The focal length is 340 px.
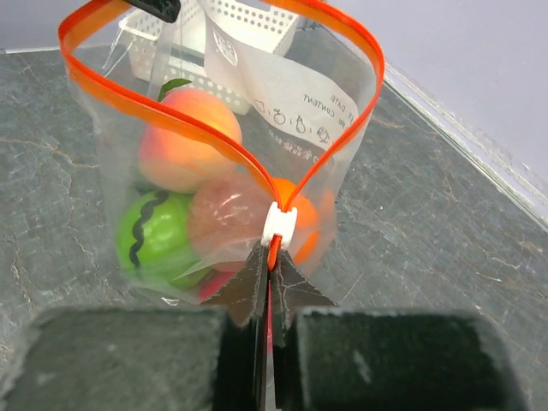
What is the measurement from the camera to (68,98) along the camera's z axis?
0.466 meters

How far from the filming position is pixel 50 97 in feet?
1.509

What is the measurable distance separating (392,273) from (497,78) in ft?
1.274

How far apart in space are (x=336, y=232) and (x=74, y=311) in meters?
0.383

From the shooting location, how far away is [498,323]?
37.7 cm

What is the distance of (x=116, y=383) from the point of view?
0.099 ft

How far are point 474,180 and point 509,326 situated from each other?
24.1 centimetres

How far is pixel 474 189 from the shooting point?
516mm

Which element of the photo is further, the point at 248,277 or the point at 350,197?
the point at 350,197

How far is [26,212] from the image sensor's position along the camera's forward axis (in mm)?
348

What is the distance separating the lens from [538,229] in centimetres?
48.8

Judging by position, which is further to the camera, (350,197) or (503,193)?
(503,193)

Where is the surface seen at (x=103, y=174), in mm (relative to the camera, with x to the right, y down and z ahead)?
(-199, -38, 389)

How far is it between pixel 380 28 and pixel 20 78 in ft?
2.130

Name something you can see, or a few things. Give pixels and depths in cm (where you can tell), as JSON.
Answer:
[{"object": "white printed label", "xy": [291, 106]}, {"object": "white slider", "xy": [279, 225], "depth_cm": 11.3}, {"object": "food", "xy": [181, 139]}]

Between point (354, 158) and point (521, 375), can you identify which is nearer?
point (521, 375)

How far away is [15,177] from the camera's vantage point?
0.371 metres

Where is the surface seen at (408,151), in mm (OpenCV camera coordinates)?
(219, -90, 543)
